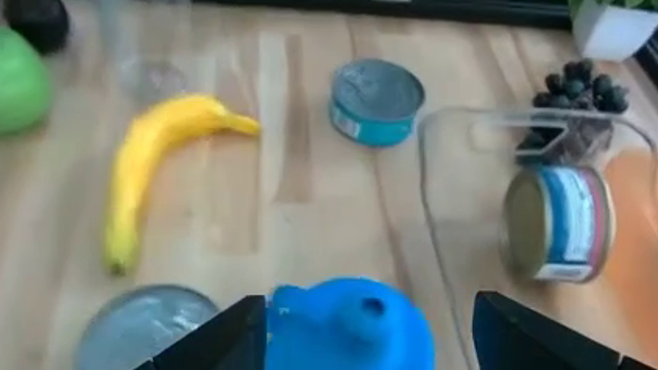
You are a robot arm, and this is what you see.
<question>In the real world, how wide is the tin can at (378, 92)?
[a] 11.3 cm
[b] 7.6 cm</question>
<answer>b</answer>
